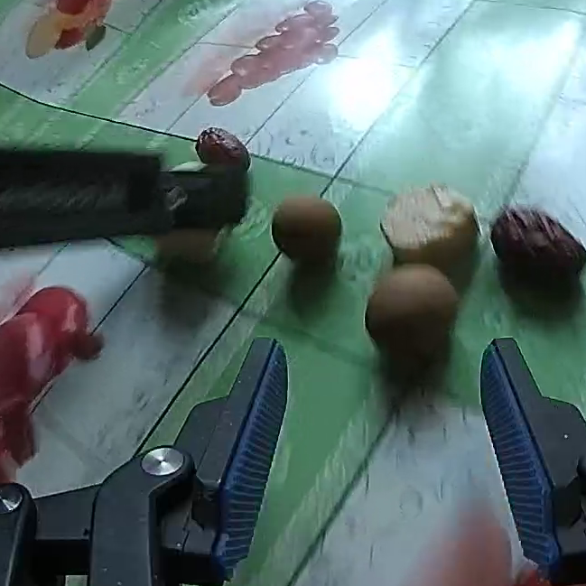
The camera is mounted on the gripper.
Toward which side of the frame must the round brown fruit at (x=307, y=222) be moved to get to the wrinkled dark red date at (x=533, y=243)? Say left or right.
Right.

Hey, quick question: would the round brown fruit at (x=307, y=222) be narrow enough for the gripper if the fingers open to 0.4 inches?
No.

Is the width of the wrinkled dark red date at (x=533, y=243) over 2 inches?
No.

